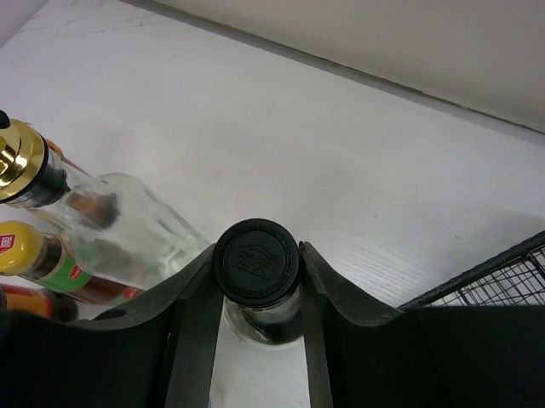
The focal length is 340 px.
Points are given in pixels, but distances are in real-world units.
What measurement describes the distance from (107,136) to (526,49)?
499 mm

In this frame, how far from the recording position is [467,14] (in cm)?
33.3

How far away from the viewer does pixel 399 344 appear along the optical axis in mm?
37

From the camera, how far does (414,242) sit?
0.358m

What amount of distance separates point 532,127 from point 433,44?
15.8 cm

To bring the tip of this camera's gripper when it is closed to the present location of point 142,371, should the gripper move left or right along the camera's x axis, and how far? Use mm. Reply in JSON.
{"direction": "left", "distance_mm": 17}

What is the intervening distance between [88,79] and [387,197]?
18.07 inches

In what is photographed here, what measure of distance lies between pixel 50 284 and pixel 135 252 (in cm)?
7.9

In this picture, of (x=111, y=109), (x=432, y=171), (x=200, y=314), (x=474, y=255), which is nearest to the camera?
(x=200, y=314)

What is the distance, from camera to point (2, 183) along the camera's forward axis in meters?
0.126

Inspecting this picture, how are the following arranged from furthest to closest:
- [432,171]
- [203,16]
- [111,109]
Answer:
1. [203,16]
2. [111,109]
3. [432,171]

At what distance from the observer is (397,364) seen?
0.038m

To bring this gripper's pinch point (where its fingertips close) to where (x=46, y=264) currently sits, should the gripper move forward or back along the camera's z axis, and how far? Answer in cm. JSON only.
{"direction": "forward", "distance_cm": 6.6}

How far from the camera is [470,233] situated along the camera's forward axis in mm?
354

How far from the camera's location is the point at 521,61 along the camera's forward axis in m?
0.346

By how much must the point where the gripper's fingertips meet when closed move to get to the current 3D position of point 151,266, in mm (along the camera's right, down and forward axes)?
(-76, 21, 73)

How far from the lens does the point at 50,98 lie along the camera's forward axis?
49.3cm

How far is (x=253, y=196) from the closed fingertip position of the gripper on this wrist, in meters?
0.251

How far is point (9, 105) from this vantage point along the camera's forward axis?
49.8 centimetres

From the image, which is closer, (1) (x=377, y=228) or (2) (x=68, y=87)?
(1) (x=377, y=228)

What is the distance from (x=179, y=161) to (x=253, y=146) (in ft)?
0.315

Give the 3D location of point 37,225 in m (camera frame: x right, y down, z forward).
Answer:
(-0.297, 0.024, 0.417)

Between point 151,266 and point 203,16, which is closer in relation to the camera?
point 151,266

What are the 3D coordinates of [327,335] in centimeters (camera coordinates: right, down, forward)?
(1.1, 2.6, 6.7)

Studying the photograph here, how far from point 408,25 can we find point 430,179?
17.5 cm

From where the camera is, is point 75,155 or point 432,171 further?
point 75,155

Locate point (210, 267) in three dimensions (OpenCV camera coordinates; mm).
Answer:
(-22, 21, 117)
